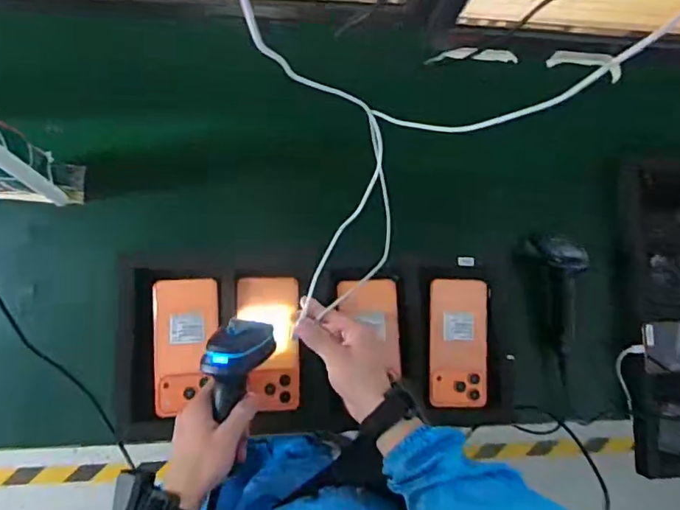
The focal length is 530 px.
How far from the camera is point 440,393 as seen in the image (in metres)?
0.658

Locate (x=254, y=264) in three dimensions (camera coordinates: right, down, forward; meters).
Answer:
(-0.108, 0.012, 0.662)

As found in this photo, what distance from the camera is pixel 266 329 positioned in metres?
0.559

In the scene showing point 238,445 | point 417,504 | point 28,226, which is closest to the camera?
point 417,504

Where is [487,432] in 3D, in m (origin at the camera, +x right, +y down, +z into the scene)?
(0.389, 0.468, 1.388)

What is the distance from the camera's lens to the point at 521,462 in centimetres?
136.4

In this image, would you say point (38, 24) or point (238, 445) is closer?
point (238, 445)

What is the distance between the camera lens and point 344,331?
0.572 meters

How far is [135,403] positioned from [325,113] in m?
0.410

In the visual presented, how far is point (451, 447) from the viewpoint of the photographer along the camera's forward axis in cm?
48.0

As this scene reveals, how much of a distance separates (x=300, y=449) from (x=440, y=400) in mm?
186

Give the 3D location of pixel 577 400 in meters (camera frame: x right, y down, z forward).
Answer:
(0.351, 0.215, 0.775)

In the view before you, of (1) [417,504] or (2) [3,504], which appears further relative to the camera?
(2) [3,504]

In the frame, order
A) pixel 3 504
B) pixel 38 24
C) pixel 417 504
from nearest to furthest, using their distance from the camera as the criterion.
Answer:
pixel 417 504, pixel 38 24, pixel 3 504

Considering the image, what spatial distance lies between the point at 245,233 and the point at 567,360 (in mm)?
511

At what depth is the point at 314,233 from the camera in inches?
25.66

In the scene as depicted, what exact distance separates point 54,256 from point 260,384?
35.8 centimetres

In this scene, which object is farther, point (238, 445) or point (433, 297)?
point (433, 297)

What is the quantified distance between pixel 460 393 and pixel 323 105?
1.292 feet

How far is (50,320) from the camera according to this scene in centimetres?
74.2

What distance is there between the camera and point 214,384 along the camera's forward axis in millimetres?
543

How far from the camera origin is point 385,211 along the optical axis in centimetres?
65.7

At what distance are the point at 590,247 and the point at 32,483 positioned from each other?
147.6cm
